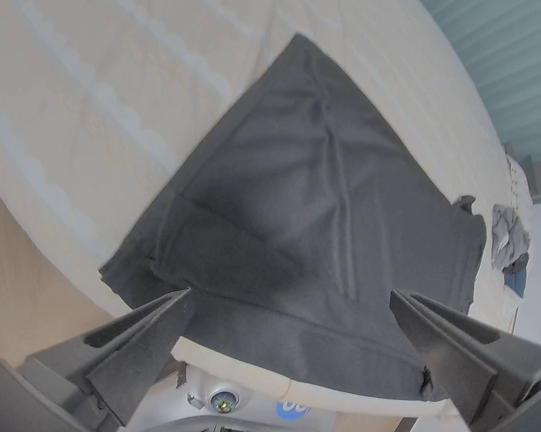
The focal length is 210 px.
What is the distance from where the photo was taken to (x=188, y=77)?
15.0 centimetres

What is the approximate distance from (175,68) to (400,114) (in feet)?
1.01

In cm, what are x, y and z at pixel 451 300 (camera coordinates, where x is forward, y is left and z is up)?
(30.4, -33.0, -16.9)

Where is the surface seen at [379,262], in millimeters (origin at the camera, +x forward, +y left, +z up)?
(218, -119, -54)

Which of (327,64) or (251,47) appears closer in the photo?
(251,47)

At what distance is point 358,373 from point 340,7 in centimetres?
53.4

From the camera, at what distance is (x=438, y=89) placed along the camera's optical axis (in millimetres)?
375

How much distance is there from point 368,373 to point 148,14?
44.7 cm

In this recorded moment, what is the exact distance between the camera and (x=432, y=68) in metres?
0.38

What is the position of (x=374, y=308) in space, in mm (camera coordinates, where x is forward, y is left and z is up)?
(213, -113, -106)

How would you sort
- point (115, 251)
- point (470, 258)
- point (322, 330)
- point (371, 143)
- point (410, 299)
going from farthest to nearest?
1. point (470, 258)
2. point (371, 143)
3. point (322, 330)
4. point (115, 251)
5. point (410, 299)

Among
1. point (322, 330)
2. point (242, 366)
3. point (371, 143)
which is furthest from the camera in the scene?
point (371, 143)

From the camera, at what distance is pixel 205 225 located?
0.15 metres

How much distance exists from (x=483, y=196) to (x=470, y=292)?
31.0cm

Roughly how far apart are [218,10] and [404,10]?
0.67 meters

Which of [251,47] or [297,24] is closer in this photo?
[251,47]

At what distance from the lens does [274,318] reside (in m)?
0.16

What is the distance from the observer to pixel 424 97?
12.73 inches

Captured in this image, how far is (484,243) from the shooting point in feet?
1.19

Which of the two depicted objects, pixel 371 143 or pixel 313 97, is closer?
pixel 313 97

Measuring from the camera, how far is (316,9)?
217 mm

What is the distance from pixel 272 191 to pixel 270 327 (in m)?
0.11

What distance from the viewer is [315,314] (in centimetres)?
18.0
